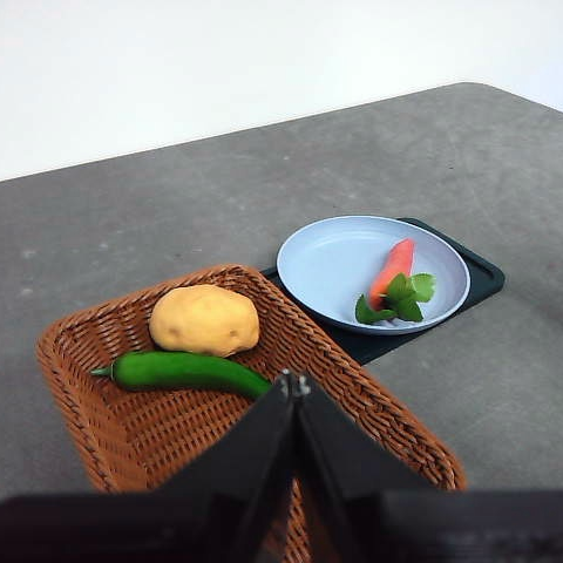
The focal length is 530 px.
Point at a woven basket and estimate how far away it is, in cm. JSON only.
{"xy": [136, 439], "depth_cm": 40.3}
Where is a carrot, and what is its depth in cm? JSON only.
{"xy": [399, 258], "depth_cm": 59.0}
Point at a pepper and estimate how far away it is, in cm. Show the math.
Position in the image: (136, 370)
Edges: (104, 367), (265, 379)
Span in pixels = √((265 − 104)² + (379 − 367)²) = 161 px
Physical span ≈ 13.3 cm
Distance from the camera = focal length × physical span / span in pixels = 530 × 13.3 / 161 = 43.8 cm
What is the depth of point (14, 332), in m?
0.506
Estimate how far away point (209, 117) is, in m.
0.859
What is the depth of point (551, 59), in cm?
125.0
